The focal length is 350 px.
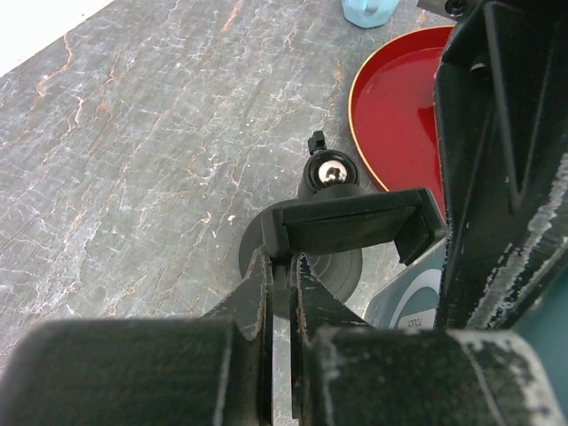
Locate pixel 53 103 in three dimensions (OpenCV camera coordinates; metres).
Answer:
(-0.277, -0.131, 0.405)

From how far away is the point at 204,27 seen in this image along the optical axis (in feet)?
1.529

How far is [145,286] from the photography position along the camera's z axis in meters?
0.316

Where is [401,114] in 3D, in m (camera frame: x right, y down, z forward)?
(0.131, -0.116, 0.403)

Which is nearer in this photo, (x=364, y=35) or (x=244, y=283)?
(x=244, y=283)

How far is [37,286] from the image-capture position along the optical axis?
1.031 ft

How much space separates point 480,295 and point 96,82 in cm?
47.9

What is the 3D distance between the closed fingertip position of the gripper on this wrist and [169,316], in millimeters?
200

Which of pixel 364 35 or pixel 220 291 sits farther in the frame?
pixel 364 35

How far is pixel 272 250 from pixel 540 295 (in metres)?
0.089

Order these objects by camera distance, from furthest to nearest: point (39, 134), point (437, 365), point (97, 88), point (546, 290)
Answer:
point (97, 88) > point (39, 134) > point (546, 290) > point (437, 365)

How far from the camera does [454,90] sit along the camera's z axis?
96mm

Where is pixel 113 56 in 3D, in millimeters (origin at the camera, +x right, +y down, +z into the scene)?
(-225, -202, 440)

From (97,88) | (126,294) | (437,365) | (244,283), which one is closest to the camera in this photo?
(437,365)

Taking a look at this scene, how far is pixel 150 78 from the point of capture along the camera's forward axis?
42.4 centimetres

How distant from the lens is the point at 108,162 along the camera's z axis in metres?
0.371

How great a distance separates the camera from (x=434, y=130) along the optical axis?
0.395 meters

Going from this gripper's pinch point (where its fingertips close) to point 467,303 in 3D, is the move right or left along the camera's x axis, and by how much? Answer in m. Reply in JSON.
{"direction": "right", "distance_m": 0.039}

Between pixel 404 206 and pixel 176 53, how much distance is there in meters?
0.411

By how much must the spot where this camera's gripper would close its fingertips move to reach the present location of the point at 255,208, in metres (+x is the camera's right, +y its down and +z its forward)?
(-0.033, -0.025, 0.202)

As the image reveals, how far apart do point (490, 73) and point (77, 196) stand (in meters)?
0.377

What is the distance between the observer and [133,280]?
31.8 centimetres

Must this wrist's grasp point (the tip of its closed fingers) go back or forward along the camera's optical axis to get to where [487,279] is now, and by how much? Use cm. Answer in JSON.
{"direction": "back", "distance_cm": 8.2}

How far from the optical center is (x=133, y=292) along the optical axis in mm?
313

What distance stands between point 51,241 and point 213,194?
161mm

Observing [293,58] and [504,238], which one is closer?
[504,238]

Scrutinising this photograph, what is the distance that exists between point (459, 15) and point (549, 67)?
0.118 feet
